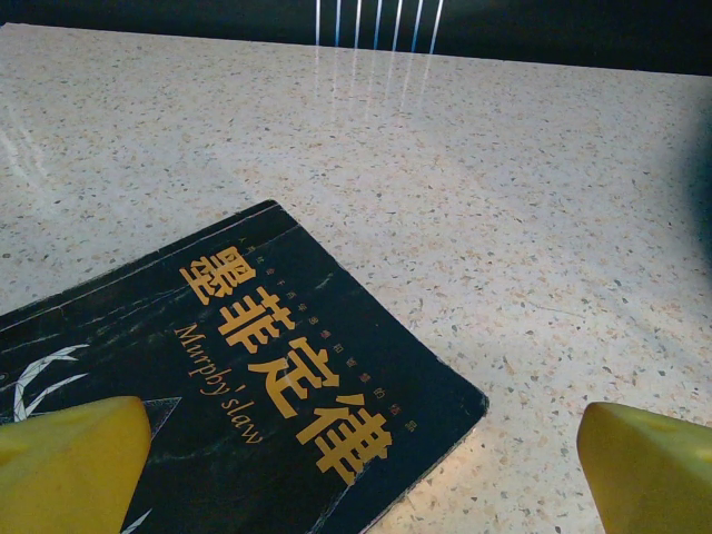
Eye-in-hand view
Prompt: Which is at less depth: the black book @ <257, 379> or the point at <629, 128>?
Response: black book @ <257, 379>

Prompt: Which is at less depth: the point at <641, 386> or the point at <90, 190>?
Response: point at <641, 386>

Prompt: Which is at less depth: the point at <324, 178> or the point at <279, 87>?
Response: point at <324, 178>

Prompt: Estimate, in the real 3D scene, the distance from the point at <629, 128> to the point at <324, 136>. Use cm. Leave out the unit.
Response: 24.2

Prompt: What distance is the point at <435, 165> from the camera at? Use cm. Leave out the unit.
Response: 28.3

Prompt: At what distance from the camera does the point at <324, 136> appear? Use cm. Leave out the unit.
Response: 29.5

